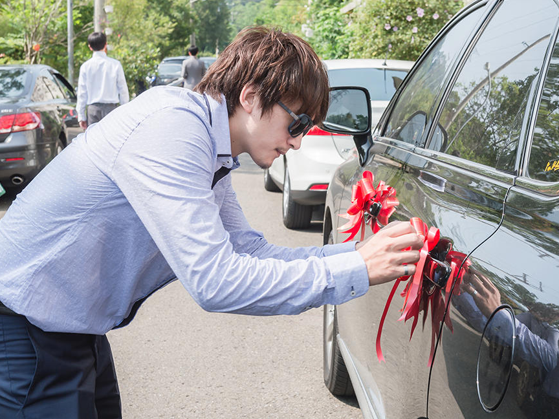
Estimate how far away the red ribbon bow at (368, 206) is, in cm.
254.3
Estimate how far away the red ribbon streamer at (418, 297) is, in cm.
178.5
